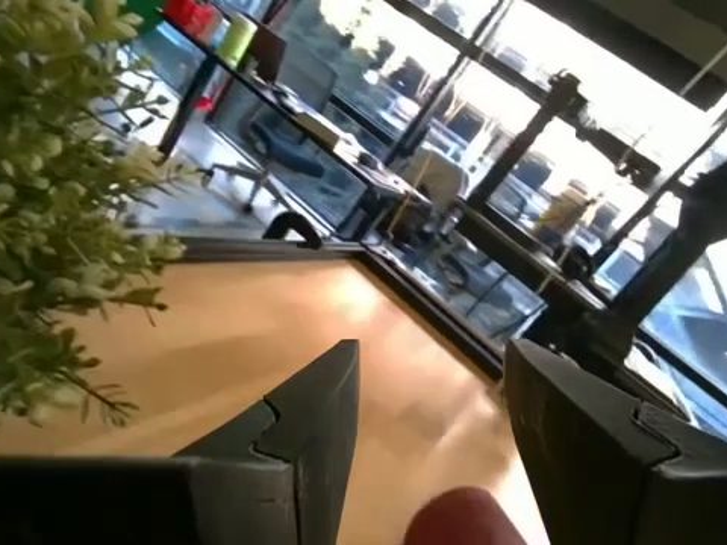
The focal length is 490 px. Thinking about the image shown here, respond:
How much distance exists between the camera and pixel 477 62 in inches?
133.20

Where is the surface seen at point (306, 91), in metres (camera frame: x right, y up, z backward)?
(-0.409, 1.309, -3.568)

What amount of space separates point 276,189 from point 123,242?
3.722m

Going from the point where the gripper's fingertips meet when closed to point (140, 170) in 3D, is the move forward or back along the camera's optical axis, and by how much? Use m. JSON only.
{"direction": "forward", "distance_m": 0.061}

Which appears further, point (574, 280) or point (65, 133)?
point (574, 280)

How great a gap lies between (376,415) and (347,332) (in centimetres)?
13.8

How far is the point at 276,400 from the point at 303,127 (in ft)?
7.360

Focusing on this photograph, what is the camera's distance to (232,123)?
12.387 feet

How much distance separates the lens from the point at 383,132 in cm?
362.9

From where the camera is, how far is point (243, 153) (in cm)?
382.9

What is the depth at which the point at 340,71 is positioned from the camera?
144.14 inches

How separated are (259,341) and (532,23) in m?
3.496

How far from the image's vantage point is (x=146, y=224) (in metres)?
2.401

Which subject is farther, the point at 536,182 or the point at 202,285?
the point at 536,182

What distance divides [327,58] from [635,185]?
9.570ft

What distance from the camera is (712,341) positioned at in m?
3.054

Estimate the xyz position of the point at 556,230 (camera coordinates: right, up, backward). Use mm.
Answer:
(615, 132, -1548)

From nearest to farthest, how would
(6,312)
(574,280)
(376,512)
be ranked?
1. (6,312)
2. (376,512)
3. (574,280)

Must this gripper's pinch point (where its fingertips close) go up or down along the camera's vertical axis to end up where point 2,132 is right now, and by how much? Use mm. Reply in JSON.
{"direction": "up", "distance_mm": 52}

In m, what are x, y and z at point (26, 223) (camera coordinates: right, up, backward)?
(-0.091, 0.013, -0.134)

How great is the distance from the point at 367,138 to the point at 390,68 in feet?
1.695

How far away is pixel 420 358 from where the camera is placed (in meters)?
0.658

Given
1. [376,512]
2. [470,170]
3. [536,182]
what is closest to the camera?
[376,512]

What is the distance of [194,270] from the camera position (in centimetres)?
48.9

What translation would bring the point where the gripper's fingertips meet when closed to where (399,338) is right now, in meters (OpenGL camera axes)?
(0.036, -0.070, -0.561)

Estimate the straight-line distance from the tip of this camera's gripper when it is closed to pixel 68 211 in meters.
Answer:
0.109

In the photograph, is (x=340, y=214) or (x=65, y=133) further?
(x=340, y=214)
